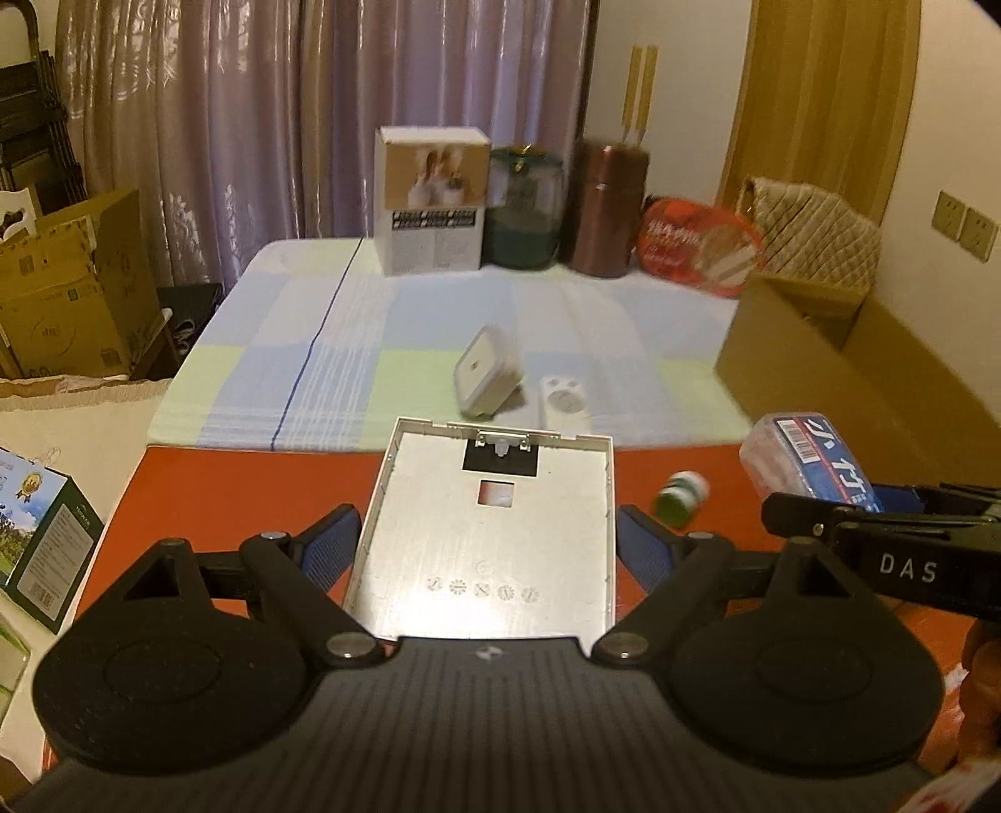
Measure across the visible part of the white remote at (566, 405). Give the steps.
Actual size: about 4.2 cm
Edges: (541, 407), (587, 405)
Apparent size = sqrt((587 - 541)^2 + (407 - 405)^2) = 46 px
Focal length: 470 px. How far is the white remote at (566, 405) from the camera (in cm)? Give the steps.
Distance from the camera = focal length * actual size / apparent size = 470 * 4.2 / 46 = 42.9 cm
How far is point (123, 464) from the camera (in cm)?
63.1
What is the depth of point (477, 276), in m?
0.617
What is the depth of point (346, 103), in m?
1.166
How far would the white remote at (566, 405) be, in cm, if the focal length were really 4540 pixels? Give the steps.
Distance from the camera = focal length * actual size / apparent size = 4540 * 4.2 / 46 = 414.5 cm
